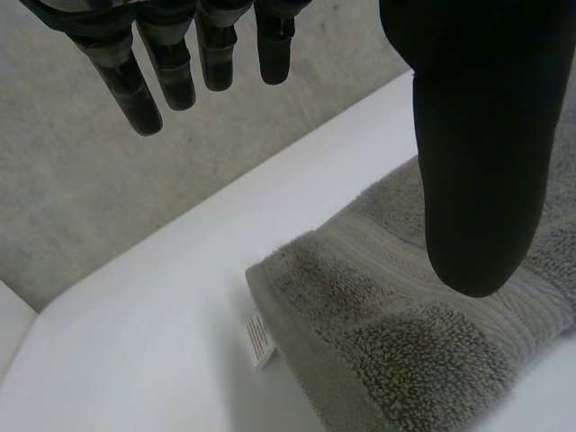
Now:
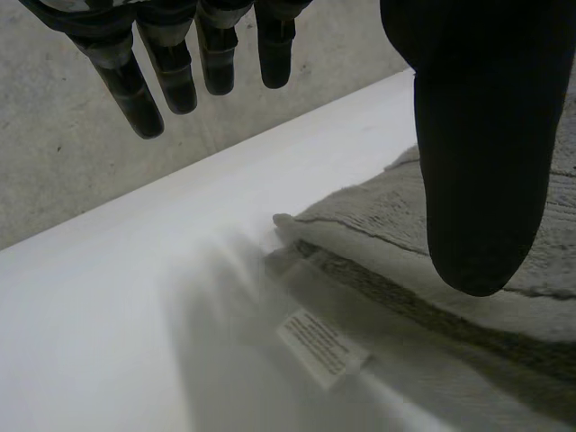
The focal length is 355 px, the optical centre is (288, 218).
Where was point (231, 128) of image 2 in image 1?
[326, 104]
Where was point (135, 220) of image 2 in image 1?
[270, 190]
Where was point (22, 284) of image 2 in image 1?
[199, 249]
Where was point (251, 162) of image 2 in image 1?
[358, 130]
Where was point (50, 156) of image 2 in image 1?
[184, 147]
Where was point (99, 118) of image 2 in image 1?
[219, 109]
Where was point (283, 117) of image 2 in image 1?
[369, 89]
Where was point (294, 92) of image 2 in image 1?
[378, 63]
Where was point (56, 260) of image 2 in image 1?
[216, 230]
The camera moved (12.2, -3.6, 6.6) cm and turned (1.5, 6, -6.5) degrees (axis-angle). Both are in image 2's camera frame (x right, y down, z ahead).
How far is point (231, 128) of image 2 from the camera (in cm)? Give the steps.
In image 1: (326, 104)
Lens distortion: small
Without the rotation = (326, 104) rotated by (-1.5, -6, 6.5) degrees = (301, 118)
Shift in x = 301 − 231 = 70 px
Pixels from centre = 301 − 288 = 13 px
Depth = (focal length × move right − pixels from centre × move ahead) / shift = (355 × 12.2 − 13 × 6.6) / 70 = (4331 − 85.8) / 70 = 4245.2 / 70 = 60.6 cm
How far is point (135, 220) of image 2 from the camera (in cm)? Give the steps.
In image 1: (270, 190)
Lens distortion: small
Without the rotation = (270, 190) rotated by (-1.5, -6, 6.5) degrees = (235, 195)
Shift in x = 235 − 135 = 100 px
Pixels from centre = 235 − 288 = -53 px
Depth = (focal length × move right − pixels from centre × move ahead) / shift = (355 × 12.2 − (-53) × 6.6) / 100 = (4331 − (-349.8)) / 100 = 4680.8 / 100 = 46.8 cm
